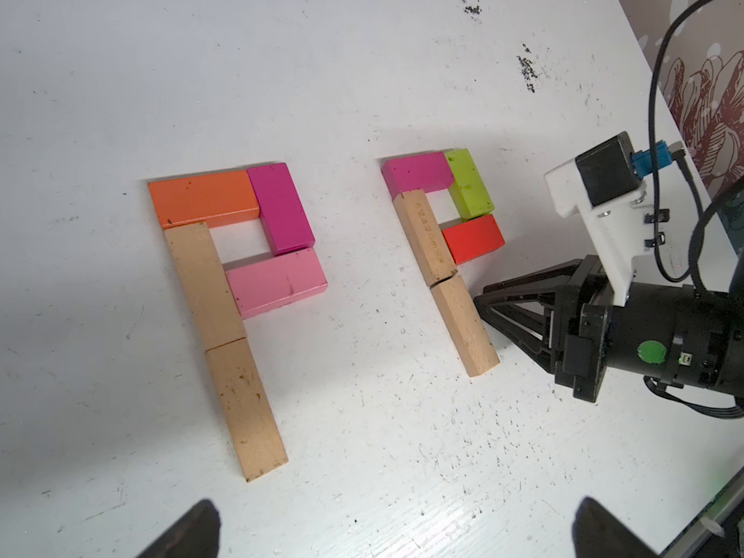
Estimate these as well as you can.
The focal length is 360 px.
Operator: I'm about to grab the orange block at (201, 204). How wide is it? Round it.
Robot: Around 3 cm.
Operator: Say how far the light pink block at (279, 285) is from the table at (47, 134). Round it.
Robot: Around 16 cm.
